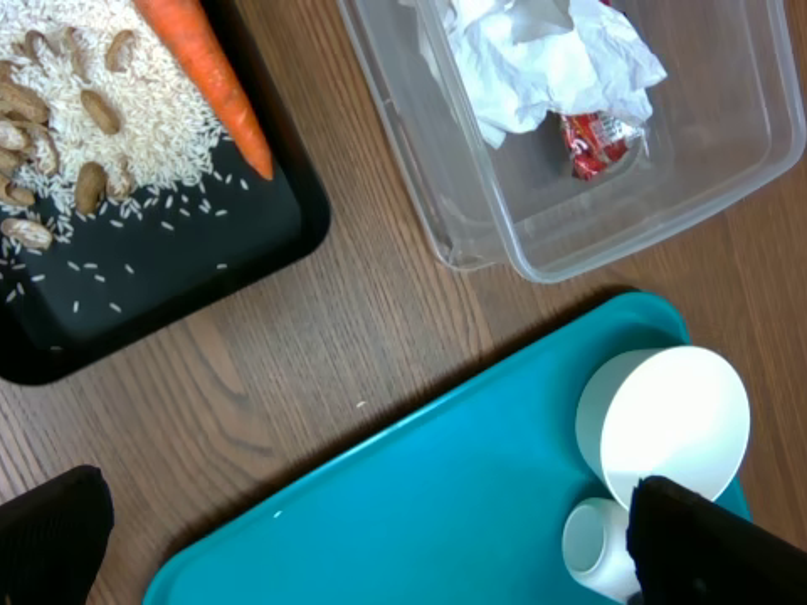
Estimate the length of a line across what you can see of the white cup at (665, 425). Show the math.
Real span ≈ 12.3 cm
Endpoints: (578, 435), (748, 417)
Span in pixels = sqrt((748 - 578)^2 + (435 - 417)^2) = 171 px
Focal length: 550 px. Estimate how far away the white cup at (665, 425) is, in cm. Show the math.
Depth = focal length * real span / span in pixels = 550 * 12.3 / 171 = 39.6 cm
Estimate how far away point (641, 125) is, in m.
0.347
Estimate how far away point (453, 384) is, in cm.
37.0
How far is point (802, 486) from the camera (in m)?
0.467
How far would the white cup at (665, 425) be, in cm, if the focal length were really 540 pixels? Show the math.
Depth = focal length * real span / span in pixels = 540 * 12.3 / 171 = 38.8 cm
